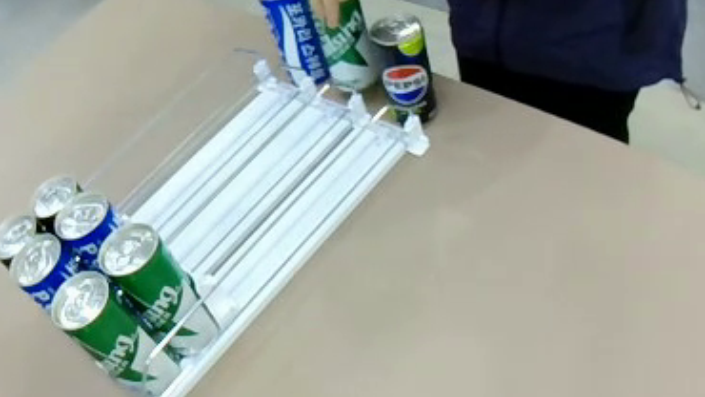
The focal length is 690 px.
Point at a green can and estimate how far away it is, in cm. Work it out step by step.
Position in the image: (136, 258)
Endpoints: (136, 308), (184, 270)
Size in pixels = sqrt((184 - 136)**2 + (308 - 270)**2) = 61 px
Actual size ~ 4.9 cm
Depth = focal length * actual size / size in pixels = 690 * 4.9 / 61 = 55.4 cm
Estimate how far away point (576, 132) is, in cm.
65.6
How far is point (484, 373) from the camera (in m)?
0.54
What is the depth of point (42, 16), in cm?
318.1
